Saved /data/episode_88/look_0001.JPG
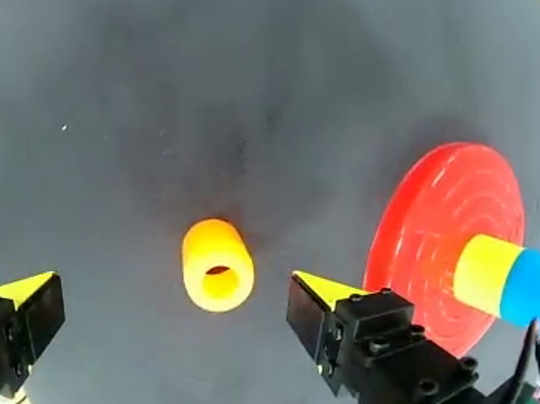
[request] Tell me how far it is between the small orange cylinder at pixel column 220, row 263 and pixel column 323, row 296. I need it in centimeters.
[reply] 4.2 cm
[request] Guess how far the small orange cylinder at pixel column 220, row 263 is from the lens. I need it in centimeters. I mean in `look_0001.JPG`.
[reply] 11.4 cm
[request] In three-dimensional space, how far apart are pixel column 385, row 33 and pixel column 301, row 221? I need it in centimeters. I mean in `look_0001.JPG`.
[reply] 13.3 cm
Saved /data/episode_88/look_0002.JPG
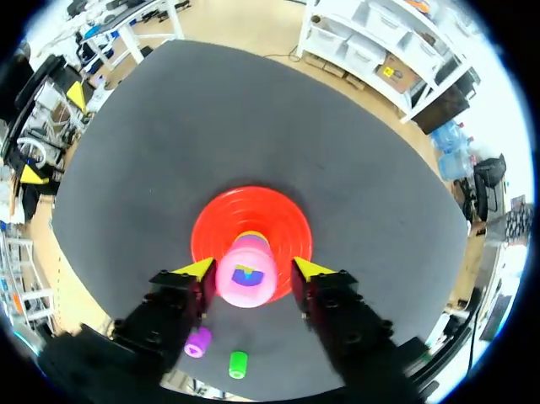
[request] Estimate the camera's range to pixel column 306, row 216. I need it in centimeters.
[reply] 25.9 cm
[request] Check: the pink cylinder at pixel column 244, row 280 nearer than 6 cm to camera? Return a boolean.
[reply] false
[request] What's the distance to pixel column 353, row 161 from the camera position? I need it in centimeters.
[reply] 27.3 cm
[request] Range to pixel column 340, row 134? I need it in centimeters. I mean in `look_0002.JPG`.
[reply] 28.0 cm
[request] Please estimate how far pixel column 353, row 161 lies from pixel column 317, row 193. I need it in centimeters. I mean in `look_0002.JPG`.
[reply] 9.1 cm
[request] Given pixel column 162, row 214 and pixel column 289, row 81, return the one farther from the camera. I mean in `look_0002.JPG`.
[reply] pixel column 289, row 81
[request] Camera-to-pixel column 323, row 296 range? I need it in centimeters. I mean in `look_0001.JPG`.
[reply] 9.1 cm
